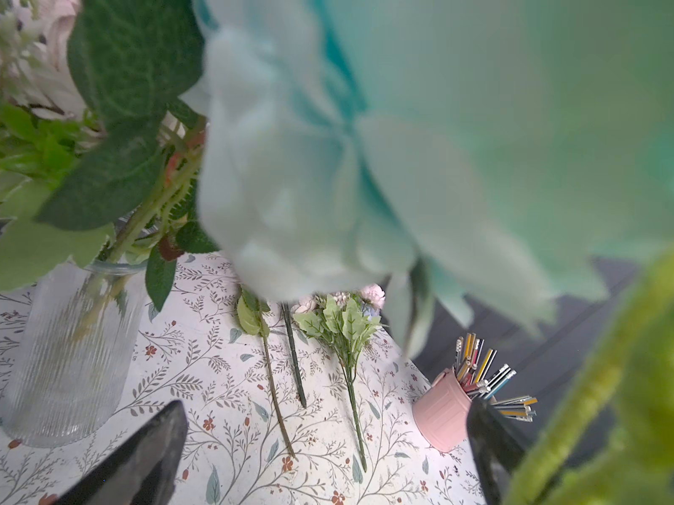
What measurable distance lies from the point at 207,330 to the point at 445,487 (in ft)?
1.443

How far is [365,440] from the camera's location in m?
0.439

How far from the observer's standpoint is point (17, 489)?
21.3 cm

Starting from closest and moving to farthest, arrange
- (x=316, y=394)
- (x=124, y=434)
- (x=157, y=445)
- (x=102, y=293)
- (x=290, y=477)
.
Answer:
(x=157, y=445) → (x=102, y=293) → (x=124, y=434) → (x=290, y=477) → (x=316, y=394)

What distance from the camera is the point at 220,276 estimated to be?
1.705ft

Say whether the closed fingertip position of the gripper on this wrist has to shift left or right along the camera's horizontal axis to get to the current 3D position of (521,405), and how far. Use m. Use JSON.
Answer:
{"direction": "right", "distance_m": 0.283}

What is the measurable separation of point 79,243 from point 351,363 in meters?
0.434

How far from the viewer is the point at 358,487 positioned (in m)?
0.377

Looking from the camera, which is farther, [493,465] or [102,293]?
[102,293]

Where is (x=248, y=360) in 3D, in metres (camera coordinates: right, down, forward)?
(-0.134, 0.152, 0.422)

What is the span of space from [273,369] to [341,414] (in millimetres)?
127

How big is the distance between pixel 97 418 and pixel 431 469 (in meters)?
0.472

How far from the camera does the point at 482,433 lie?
3.38 inches

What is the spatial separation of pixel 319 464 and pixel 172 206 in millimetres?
369

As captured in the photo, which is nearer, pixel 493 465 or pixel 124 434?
pixel 493 465

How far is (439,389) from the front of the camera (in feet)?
1.680

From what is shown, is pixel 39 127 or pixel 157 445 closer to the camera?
pixel 157 445

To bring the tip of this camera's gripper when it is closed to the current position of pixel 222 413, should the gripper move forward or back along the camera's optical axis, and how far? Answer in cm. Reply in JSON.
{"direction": "forward", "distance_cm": 25.0}

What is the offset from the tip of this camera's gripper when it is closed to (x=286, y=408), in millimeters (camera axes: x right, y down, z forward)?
(-68, 156, 306)

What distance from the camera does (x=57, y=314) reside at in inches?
7.92

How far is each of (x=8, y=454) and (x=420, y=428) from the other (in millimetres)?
536

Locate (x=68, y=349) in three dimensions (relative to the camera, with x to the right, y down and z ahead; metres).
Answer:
(-0.208, 0.070, 0.210)

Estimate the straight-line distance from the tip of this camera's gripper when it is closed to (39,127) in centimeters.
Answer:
14.6

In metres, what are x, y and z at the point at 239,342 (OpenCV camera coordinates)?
(-0.152, 0.132, 0.437)

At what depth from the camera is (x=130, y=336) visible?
0.250m

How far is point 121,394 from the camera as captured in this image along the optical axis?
0.287 m

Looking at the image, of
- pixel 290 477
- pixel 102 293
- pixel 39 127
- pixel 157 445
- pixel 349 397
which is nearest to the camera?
pixel 157 445
